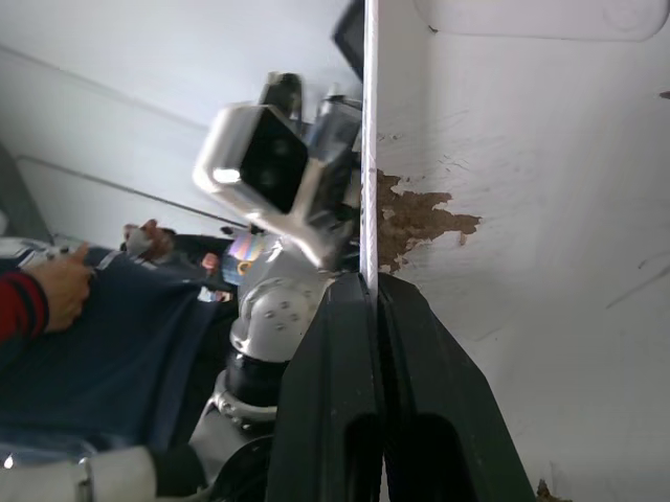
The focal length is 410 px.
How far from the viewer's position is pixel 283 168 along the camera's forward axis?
188 mm

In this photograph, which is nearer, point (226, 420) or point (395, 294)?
point (395, 294)

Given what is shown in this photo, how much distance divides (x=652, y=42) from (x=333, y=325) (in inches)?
6.54

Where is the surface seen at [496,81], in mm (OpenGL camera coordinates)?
(56, 57, -137)

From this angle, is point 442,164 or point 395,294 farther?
point 442,164

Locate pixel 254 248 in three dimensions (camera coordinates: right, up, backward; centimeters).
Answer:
(-5.0, 0.2, -27.9)

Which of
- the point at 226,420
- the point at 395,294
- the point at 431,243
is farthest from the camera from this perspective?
the point at 226,420

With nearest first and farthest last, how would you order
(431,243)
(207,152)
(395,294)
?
1. (395,294)
2. (431,243)
3. (207,152)

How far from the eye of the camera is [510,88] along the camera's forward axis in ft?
0.45

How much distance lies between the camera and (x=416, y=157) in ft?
0.40

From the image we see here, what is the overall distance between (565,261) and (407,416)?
0.280 ft

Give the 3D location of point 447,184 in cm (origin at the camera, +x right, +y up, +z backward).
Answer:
(3.5, 1.9, -12.1)

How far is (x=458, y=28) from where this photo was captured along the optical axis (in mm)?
137

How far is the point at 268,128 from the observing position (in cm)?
17.9

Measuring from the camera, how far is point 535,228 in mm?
123

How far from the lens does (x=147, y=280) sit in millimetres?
959

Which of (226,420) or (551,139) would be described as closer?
(551,139)

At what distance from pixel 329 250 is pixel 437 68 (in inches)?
3.66

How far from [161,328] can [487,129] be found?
91.6 cm

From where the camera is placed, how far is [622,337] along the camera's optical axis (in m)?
0.12

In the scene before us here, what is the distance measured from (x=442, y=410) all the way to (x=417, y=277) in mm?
60

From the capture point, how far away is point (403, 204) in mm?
118

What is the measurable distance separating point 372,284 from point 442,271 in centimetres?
3.9
